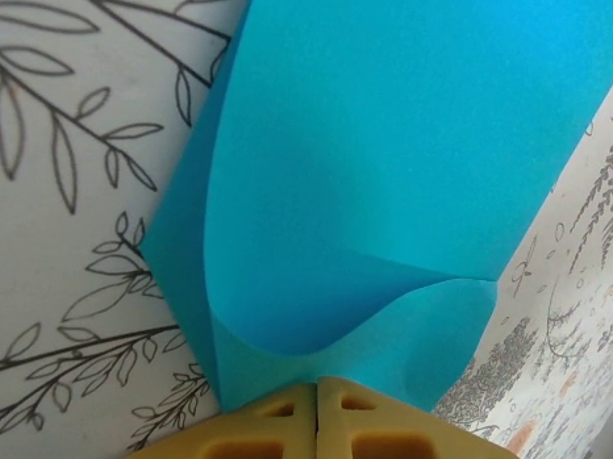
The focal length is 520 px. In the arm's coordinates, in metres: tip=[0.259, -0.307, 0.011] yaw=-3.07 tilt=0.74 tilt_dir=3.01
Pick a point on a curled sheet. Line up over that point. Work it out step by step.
Curled sheet: pixel (417, 95)
Spot straight below the gripper: (308, 398)
Gap right in the picture ≈ 0.021 m
Gap up in the picture ≈ 0.053 m
Picture right, in the arm's axes = (cos(yaw), sin(yaw)) = (cos(-3.07), sin(-3.07)) = (-0.997, -0.072)
Picture up, in the arm's axes = (-sin(yaw), cos(yaw)) = (0.072, -0.997)
Move = gap right × picture right + gap up × picture up = 0.021 × (-0.997, -0.072) + 0.053 × (0.072, -0.997) = (-0.017, -0.054) m
Target = tip + move = (0.259, -0.307) + (-0.017, -0.054) = (0.242, -0.361) m
Distance to move = √((-0.017)² + (-0.054)²) = 0.057 m
Lined up before moving (within 0.02 m)? 0.057 ≥ 0.02, so no
